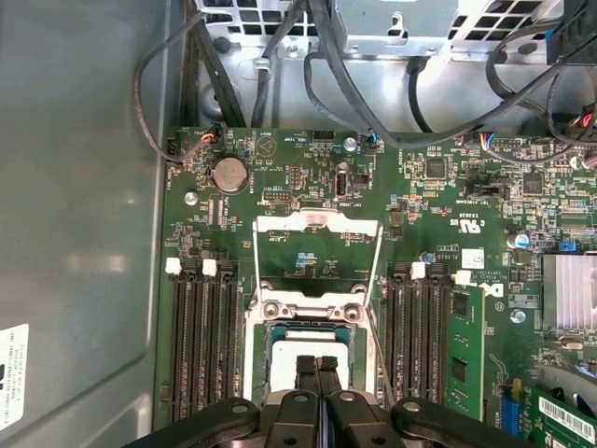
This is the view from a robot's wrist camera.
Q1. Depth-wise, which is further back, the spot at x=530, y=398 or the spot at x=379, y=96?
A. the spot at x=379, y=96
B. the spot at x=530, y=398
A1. A.

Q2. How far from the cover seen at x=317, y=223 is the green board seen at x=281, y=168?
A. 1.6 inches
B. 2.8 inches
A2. A.

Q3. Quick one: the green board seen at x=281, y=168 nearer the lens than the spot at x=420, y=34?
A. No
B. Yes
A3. A.

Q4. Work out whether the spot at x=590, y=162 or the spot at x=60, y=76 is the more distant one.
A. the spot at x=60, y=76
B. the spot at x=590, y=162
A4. B.

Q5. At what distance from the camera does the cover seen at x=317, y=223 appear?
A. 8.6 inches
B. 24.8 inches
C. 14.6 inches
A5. A.

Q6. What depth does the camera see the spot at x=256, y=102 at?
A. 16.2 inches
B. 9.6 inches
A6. B.

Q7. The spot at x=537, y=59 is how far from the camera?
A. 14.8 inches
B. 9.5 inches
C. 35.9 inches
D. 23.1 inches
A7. B.

